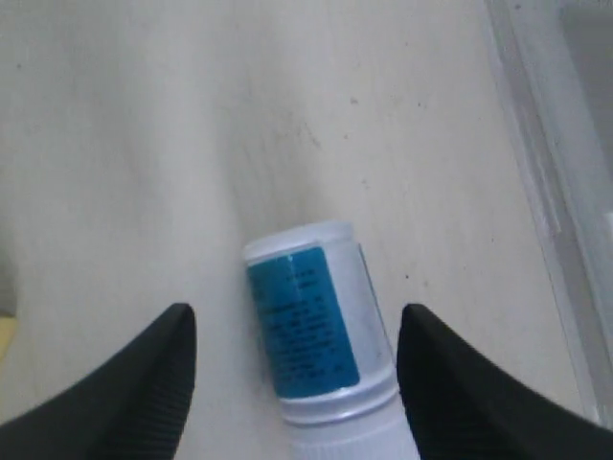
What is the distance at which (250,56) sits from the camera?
0.18m

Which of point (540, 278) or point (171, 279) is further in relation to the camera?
point (540, 278)

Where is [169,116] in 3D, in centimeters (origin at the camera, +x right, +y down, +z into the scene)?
(-4.6, -3.2, 16.1)

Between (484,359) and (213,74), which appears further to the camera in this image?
(213,74)

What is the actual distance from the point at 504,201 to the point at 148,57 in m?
0.16

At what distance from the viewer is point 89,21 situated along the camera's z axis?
0.16 meters

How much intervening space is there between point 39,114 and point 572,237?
8.41 inches

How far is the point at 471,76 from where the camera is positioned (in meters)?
0.23

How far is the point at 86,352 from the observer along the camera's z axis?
13.2cm

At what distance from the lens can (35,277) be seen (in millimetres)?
133

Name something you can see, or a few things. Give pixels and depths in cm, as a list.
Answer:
- bottle (316, 346): 12.7 cm

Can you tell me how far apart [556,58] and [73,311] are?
8.70 inches

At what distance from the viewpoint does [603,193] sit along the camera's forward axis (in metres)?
0.20

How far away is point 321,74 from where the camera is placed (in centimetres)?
19.2

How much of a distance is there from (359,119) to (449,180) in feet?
0.16

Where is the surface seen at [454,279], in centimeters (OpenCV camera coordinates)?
(6.0, 2.8, 18.9)

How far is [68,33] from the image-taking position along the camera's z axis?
0.16m

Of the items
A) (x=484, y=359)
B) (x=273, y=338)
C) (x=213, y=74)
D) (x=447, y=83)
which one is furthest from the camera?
(x=447, y=83)
